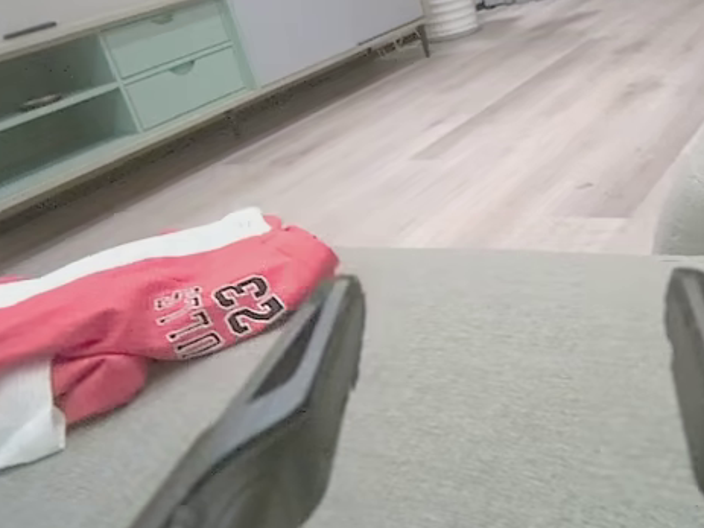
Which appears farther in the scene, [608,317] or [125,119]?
[125,119]

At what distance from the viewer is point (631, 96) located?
1898mm

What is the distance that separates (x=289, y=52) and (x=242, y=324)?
2.360m

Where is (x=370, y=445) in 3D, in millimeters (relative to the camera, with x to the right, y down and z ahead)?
(8, 71, 304)

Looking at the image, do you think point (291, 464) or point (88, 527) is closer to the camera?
point (291, 464)

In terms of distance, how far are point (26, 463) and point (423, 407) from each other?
0.643 feet

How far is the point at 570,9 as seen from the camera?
3387mm

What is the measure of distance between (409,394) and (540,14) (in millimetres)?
3546

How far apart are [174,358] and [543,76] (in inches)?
85.05

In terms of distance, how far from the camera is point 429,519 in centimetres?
25.4

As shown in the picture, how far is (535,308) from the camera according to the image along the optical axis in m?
0.368

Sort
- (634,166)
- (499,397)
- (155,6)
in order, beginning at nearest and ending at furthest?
(499,397) < (634,166) < (155,6)

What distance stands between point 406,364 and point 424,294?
7.9 cm

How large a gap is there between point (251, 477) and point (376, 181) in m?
1.825

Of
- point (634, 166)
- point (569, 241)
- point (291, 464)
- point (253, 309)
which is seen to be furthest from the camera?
point (634, 166)

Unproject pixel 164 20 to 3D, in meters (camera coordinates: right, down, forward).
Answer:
(-0.535, -0.715, 2.313)

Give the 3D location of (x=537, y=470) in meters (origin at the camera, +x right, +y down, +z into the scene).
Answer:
(0.064, 0.072, 0.256)

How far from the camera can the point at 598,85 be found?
210.2 centimetres

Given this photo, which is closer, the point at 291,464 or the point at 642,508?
the point at 291,464

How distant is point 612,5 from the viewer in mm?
3257

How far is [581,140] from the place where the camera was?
169.9 cm

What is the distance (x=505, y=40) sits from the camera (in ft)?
10.332

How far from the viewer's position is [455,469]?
27.2 centimetres
